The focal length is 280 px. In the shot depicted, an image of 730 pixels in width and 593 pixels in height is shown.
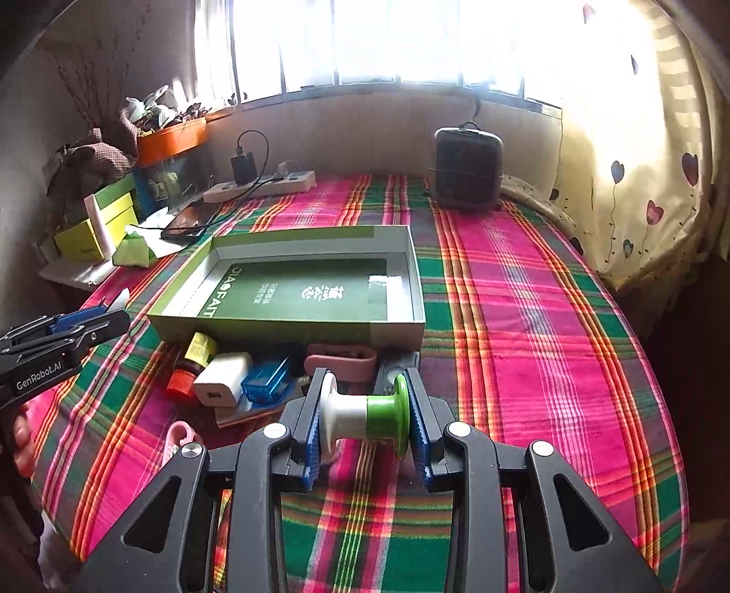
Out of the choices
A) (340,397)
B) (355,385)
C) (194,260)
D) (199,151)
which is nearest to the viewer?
(340,397)

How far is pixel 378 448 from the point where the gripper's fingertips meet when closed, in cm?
5.5

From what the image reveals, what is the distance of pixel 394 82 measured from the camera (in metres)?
0.47

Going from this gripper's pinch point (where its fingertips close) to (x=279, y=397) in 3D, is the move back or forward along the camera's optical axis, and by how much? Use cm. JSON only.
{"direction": "forward", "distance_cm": 4.1}

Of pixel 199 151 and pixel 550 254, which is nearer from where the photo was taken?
pixel 550 254

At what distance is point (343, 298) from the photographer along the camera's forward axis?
25.6 centimetres

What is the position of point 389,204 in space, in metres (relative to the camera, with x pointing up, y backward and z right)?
(0.163, -0.425, 0.042)

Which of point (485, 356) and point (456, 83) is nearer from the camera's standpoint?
point (485, 356)

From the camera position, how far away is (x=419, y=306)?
20.1 centimetres

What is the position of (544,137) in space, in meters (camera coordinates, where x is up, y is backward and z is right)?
(0.374, -0.439, 0.401)

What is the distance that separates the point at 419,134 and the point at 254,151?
41.0 centimetres

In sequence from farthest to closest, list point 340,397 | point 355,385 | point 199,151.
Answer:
point 199,151, point 355,385, point 340,397

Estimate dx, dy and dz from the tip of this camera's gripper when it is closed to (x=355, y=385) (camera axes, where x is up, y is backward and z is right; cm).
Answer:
(-1.8, -5.8, -0.6)

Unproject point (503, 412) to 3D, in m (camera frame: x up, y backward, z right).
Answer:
(-0.071, -0.162, 0.094)

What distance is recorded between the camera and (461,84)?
0.43 m

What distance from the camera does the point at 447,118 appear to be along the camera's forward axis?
1.581 ft

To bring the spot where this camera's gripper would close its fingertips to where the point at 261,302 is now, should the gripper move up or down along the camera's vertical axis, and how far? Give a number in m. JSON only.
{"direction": "up", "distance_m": 0.040}

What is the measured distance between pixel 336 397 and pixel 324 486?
0.247 ft

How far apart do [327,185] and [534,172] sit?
46.1cm

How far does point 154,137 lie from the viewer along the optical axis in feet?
1.41

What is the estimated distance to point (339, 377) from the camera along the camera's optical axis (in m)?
0.18

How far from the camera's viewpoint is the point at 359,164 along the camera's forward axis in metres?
0.59

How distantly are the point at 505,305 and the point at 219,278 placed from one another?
30.6 cm

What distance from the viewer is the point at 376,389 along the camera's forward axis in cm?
16.3

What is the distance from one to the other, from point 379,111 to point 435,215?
12.52 inches

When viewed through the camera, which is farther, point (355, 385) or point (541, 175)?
point (541, 175)

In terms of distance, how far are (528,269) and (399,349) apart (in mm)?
209
